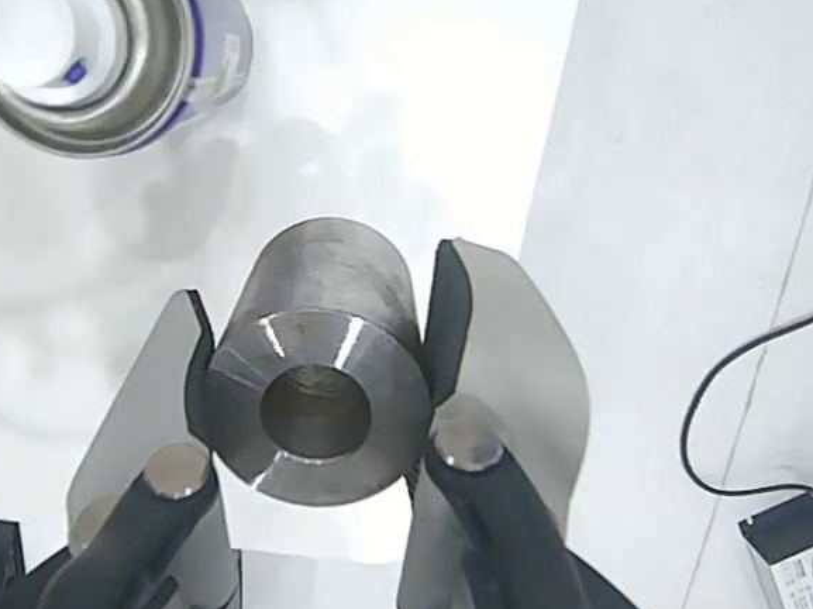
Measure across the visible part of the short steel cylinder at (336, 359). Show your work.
Actual size ≈ 3.3 cm
Endpoints: (208, 380), (420, 347)
Size in pixels = √((420 - 208)² + (380 - 347)²) = 215 px
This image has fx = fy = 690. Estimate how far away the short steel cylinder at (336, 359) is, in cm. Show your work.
Distance from the camera = focal length × actual size / size in pixels = 690 × 3.3 / 215 = 10.6 cm
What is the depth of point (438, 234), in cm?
22.7
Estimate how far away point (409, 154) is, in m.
0.219
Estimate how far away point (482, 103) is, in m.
0.214
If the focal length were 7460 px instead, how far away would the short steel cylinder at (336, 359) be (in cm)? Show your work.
Distance from the camera = focal length × actual size / size in pixels = 7460 × 3.3 / 215 = 114.5 cm
